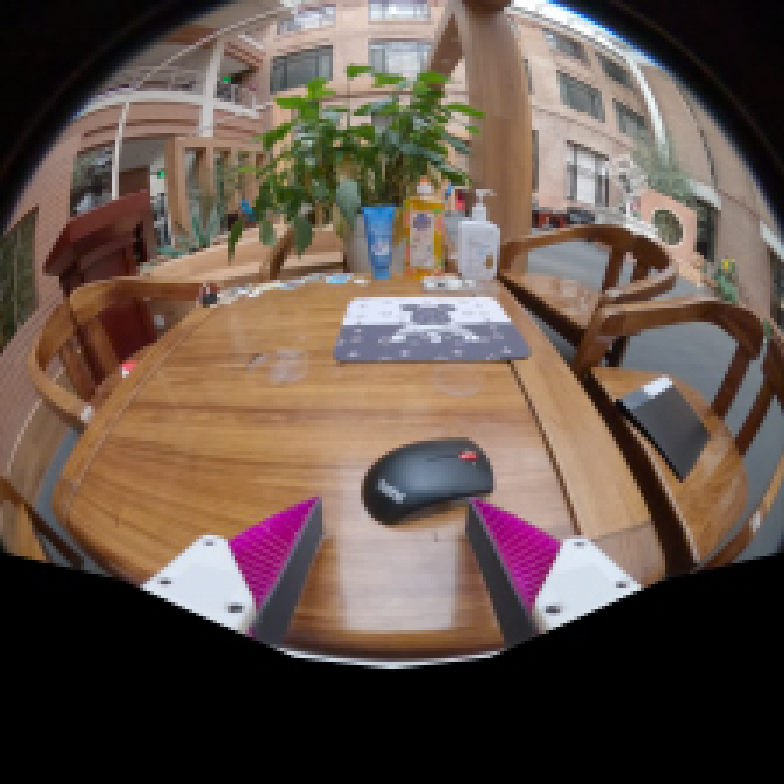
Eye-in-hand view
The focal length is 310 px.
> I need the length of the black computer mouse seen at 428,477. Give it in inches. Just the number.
3.7
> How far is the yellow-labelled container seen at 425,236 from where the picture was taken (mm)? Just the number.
552
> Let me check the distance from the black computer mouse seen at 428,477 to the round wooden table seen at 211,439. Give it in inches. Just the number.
8.5
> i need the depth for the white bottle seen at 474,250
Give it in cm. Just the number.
56.5
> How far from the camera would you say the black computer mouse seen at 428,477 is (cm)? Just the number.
20.2
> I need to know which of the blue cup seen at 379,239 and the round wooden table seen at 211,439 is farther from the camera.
blue cup
